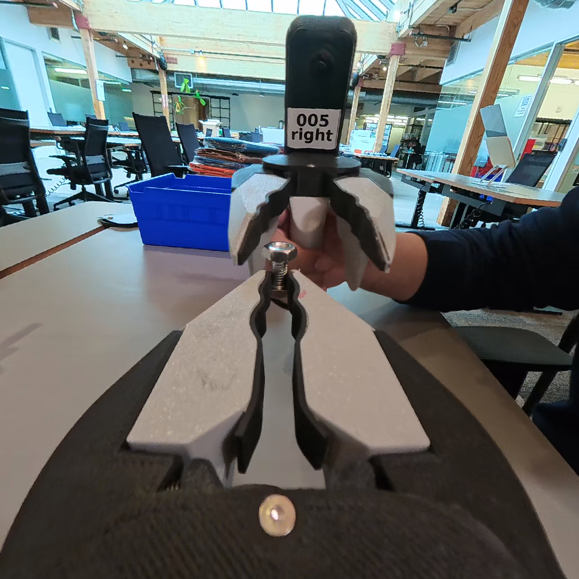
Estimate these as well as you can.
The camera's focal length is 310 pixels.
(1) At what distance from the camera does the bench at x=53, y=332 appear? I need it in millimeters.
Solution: Its depth is about 301 mm.
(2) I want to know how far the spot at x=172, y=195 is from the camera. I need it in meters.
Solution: Maybe 0.504 m.
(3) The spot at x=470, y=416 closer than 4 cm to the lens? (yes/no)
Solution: No.
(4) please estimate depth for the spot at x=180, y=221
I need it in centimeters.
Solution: About 52.9 cm.
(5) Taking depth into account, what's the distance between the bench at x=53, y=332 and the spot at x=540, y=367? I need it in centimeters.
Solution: They're about 61.6 cm apart.
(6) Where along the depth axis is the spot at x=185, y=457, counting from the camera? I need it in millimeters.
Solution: 61 mm.
